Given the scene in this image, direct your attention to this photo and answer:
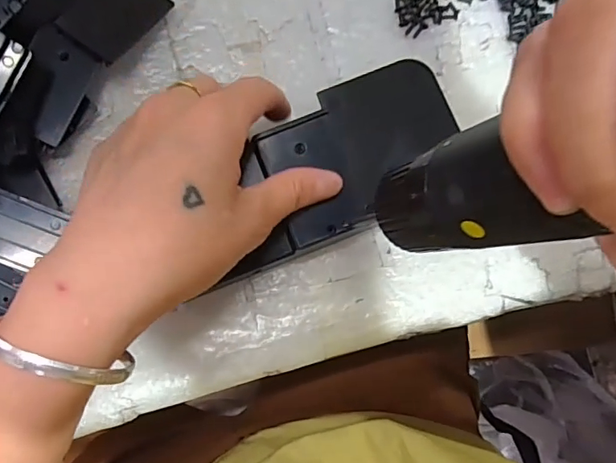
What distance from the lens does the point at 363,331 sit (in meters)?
0.262

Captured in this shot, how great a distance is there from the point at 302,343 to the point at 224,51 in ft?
0.547

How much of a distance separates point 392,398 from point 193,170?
0.319m

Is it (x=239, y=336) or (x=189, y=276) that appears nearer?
(x=189, y=276)

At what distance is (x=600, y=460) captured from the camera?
2.972ft

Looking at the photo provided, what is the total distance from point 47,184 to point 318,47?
0.167 meters

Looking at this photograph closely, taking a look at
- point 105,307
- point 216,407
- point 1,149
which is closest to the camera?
point 105,307

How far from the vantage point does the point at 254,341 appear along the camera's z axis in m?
0.248

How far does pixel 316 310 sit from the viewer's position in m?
0.258

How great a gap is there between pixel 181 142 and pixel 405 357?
1.035ft

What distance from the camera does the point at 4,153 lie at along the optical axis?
0.217 m

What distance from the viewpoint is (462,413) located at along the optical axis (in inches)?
17.53

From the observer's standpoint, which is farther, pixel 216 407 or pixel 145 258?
pixel 216 407

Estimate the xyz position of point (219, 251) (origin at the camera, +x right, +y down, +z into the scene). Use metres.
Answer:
(-0.034, 0.008, 0.174)

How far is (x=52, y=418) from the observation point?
0.150m

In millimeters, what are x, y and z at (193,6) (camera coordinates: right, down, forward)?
(-65, -123, 271)

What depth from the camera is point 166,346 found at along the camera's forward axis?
24.0 cm

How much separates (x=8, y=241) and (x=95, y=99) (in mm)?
90

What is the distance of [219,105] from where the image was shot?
0.610 ft

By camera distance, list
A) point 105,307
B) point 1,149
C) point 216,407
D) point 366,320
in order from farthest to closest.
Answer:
point 216,407, point 366,320, point 1,149, point 105,307

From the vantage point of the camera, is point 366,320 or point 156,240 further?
point 366,320

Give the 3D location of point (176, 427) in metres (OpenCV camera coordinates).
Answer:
(-0.137, 0.204, 0.459)

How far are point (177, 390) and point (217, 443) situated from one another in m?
0.227
